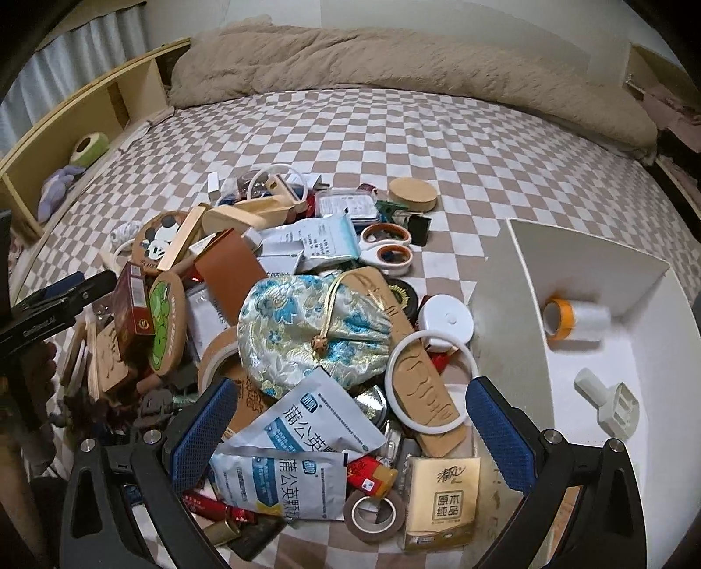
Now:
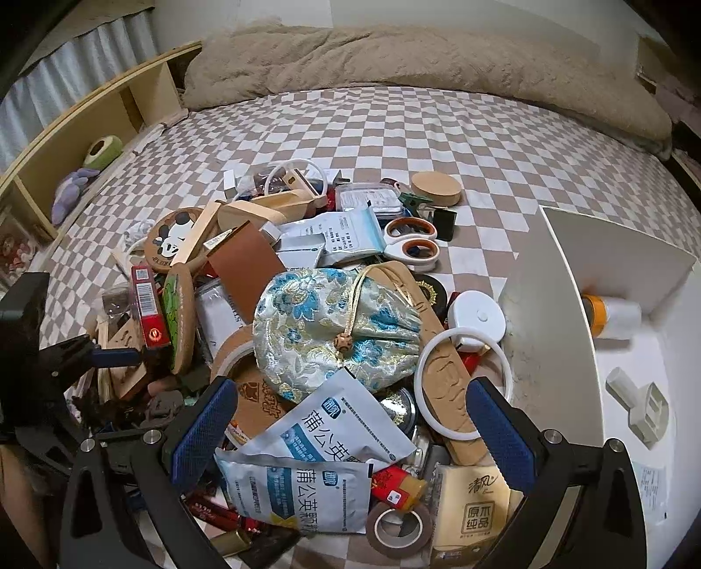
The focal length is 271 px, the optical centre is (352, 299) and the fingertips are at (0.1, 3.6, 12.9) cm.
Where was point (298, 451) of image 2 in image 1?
[280, 442]
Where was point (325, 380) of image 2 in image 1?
[303, 378]
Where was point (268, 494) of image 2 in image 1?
[253, 483]
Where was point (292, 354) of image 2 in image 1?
[273, 354]
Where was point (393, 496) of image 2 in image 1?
[367, 484]
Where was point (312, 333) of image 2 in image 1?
[291, 335]
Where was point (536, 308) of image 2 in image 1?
[500, 313]
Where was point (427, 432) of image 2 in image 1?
[398, 426]
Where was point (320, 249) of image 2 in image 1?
[299, 255]
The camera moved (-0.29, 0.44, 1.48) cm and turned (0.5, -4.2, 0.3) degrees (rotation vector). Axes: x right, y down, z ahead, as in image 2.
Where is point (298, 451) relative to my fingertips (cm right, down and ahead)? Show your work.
Match in image 1: (280, 442)
Lens distortion: too large to triangulate
Depth by eye ≈ 12.7 cm
Right of the camera ≈ -2.9 cm
Down from the camera ≈ 8.1 cm
From the fingertips = (right, down, depth) - fingertips = (-2.9, 8.1, 12.7) - (0.1, 3.6, 12.9) = (-3.0, 4.5, -0.2) cm
Between the fingers? no
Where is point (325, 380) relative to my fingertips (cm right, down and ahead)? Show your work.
Match in image 1: (303, 378)
Lens distortion: small
With the camera's turn undone = (303, 378) rotated by (-0.5, 4.2, -0.3) degrees = (324, 380)
Parallax in x = 324 - 325 = -1 px, too small to triangulate
Depth by eye ≈ 14.2 cm
Right of the camera ≈ -1.5 cm
Down from the camera ≈ 4.4 cm
From the fingertips = (right, down, depth) - fingertips = (-1.5, 4.4, 14.2) - (0.1, 3.6, 12.9) = (-1.6, 0.8, 1.3) cm
Between the fingers? maybe
